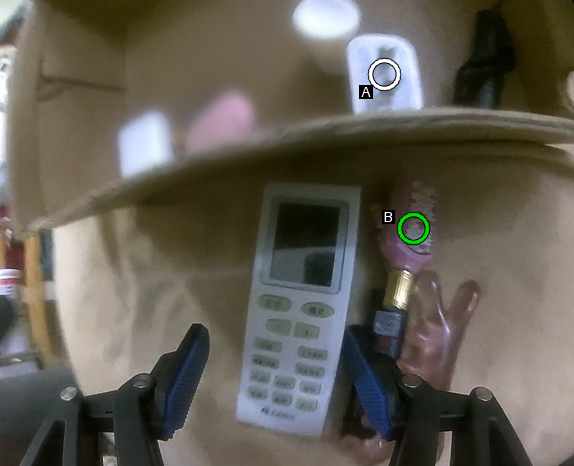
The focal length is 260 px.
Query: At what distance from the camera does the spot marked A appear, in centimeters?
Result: 8.2 centimeters
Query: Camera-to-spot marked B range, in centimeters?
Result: 9.9 centimeters
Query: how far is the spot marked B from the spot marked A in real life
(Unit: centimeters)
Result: 6.2 centimeters
